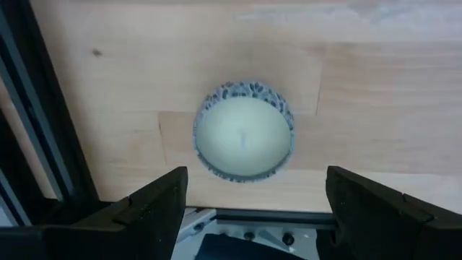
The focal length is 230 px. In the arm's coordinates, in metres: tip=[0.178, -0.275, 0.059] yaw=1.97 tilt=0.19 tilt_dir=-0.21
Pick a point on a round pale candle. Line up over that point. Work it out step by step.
Round pale candle: at (242, 139)
Going straight down, the gripper lands at: (256, 139)
Gap right in the picture ~ -0.009 m
Gap up in the picture ~ -0.001 m
Picture right, in the arm's axes = (cos(yaw), sin(yaw)) = (cos(1.97), sin(1.97)) = (-0.389, 0.921)
Picture up, in the arm's axes = (-sin(yaw), cos(yaw)) = (-0.921, -0.389)
Move = gap right * picture right + gap up * picture up = -0.009 * (-0.389, 0.921) + (-0.001) * (-0.921, -0.389) = (0.004, -0.008) m
Goal = tip + move = (0.178, -0.275) + (0.004, -0.008) = (0.182, -0.283) m
Distance to move = sqrt(0.004**2 + (-0.008)**2) = 0.009 m
Lined up already (within 0.02 m)? 0.009 < 0.02, so yes
